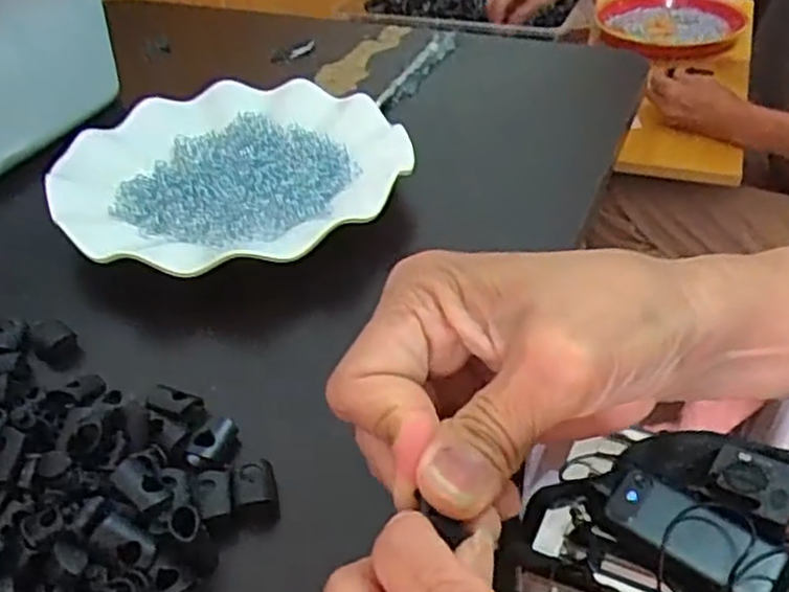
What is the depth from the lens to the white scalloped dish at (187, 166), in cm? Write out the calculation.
Edges: (46, 203), (413, 147)
True span parallel to the image plane ~ 20.3 cm
Span in pixels = sqrt((413 - 46)**2 + (203 - 147)**2) = 371 px
Focal length ~ 770 px
Depth = focal length * true span / span in pixels = 770 * 20.3 / 371 = 42.1 cm
